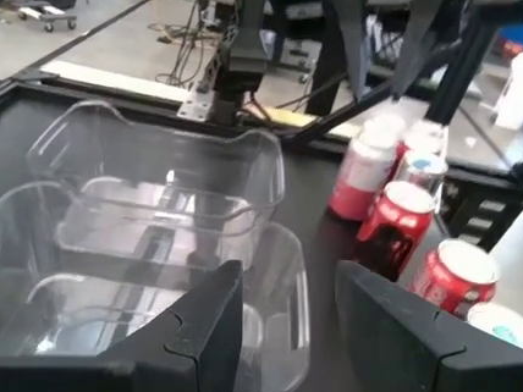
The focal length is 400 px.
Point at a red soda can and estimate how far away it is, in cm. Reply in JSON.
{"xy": [370, 158], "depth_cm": 51.5}
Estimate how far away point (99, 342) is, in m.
0.35
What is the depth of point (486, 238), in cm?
78.0
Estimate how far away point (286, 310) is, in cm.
33.4
